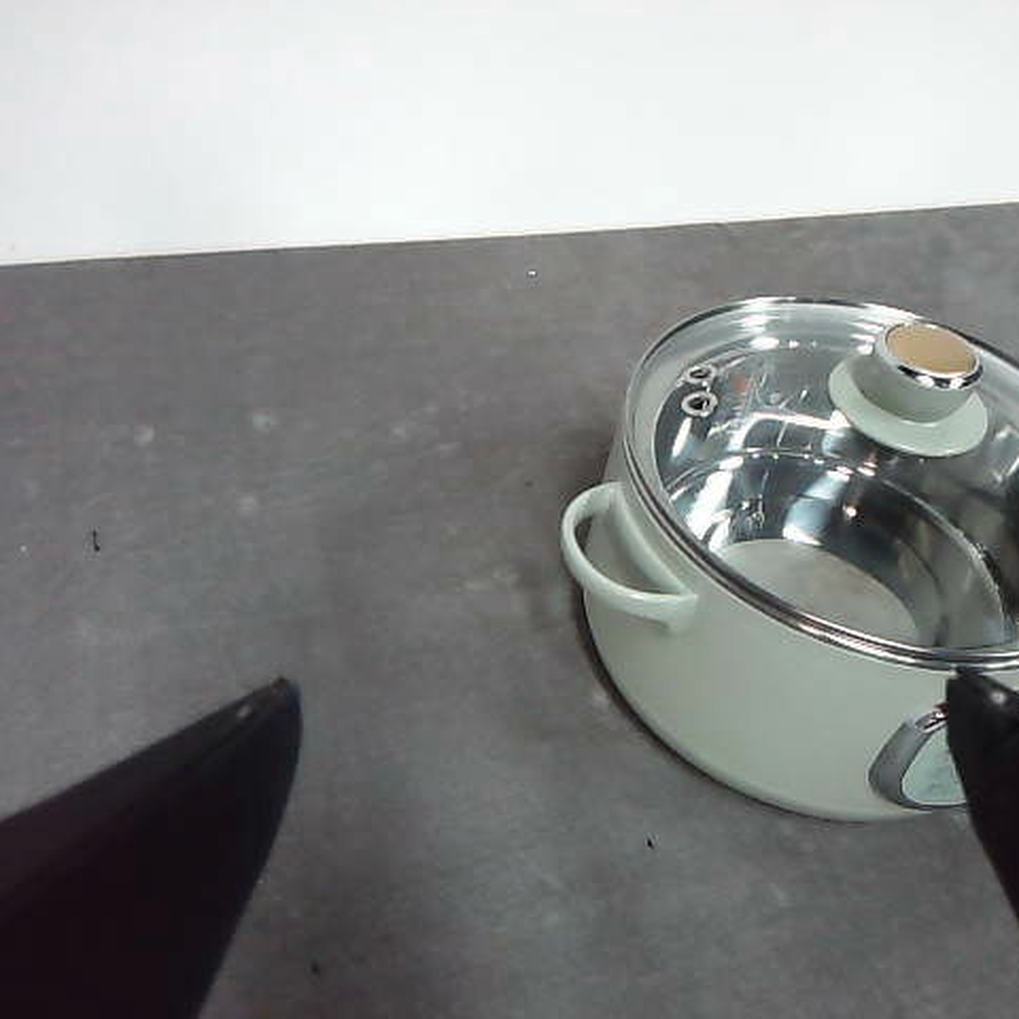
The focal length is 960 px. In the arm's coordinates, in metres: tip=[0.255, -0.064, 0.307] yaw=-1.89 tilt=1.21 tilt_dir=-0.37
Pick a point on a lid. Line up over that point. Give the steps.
Lid: at (894, 489)
Going straight down, the gripper lands: below the image
Offset right in the image ≈ 0.175 m
Offset up in the image ≈ 0.318 m
Image right, in the arm's axes = (cos(yaw), sin(yaw)) = (cos(-1.89), sin(-1.89)) = (-0.314, -0.949)
Image up, in the arm's axes = (-sin(yaw), cos(yaw)) = (0.949, -0.314)
Move = offset right × image right + offset up × image up = 0.175 × (-0.314, -0.949) + 0.318 × (0.949, -0.314) = (0.247, -0.266) m
Goal = tip + move = (0.255, -0.064) + (0.247, -0.266) = (0.502, -0.330) m
Distance to move = √(0.247² + (-0.266)²) = 0.363 m
Lined up before moving (within 0.02 m)? 0.363 ≥ 0.02, so no
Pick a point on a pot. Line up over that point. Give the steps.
Pot: at (848, 510)
Going straight down, the gripper lands: below the image
Offset right in the image ≈ 0.156 m
Offset up in the image ≈ 0.322 m
Image right, in the arm's axes = (cos(yaw), sin(yaw)) = (cos(-1.89), sin(-1.89)) = (-0.314, -0.949)
Image up, in the arm's axes = (-sin(yaw), cos(yaw)) = (0.949, -0.314)
Move = offset right × image right + offset up × image up = 0.156 × (-0.314, -0.949) + 0.322 × (0.949, -0.314) = (0.257, -0.249) m
Goal = tip + move = (0.255, -0.064) + (0.257, -0.249) = (0.512, -0.313) m
Distance to move = √(0.257² + (-0.249)²) = 0.358 m
Lined up before moving (within 0.02 m)? 0.358 ≥ 0.02, so no
